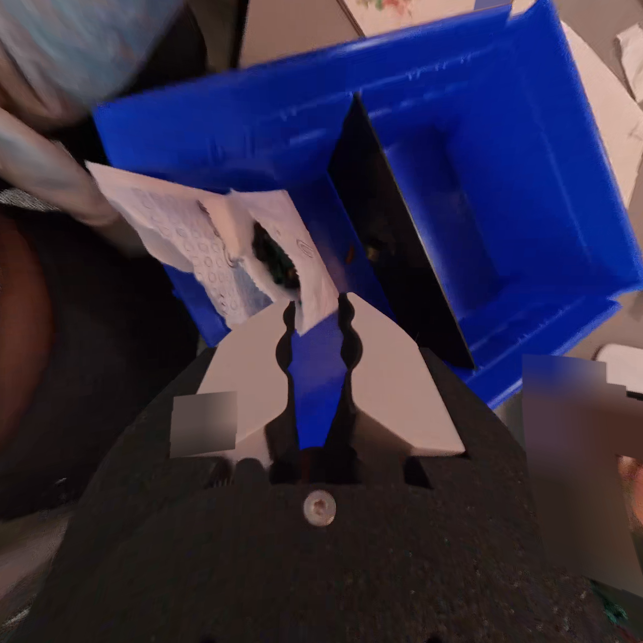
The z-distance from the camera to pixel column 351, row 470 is 18 cm.
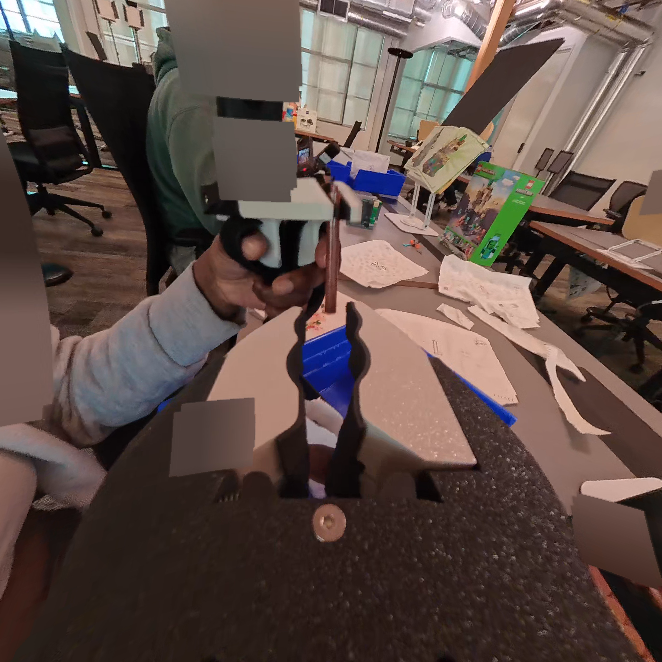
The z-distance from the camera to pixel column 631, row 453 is 42 cm.
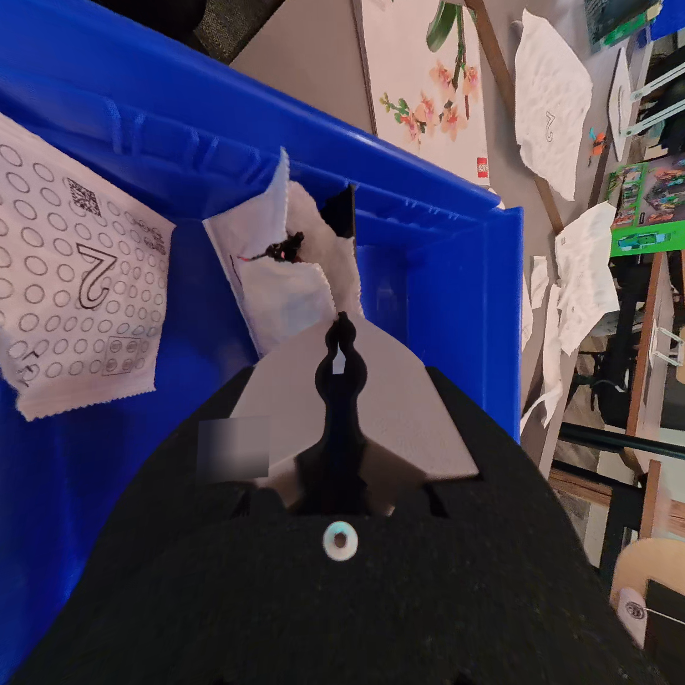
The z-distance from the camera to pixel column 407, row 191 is 16 cm.
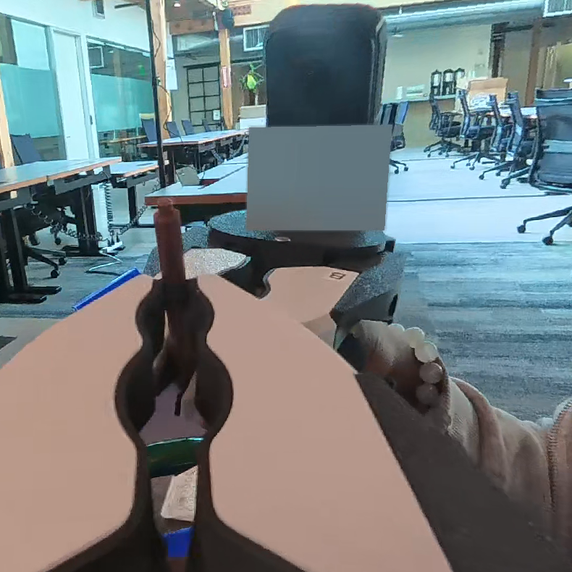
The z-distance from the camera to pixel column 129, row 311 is 11 cm.
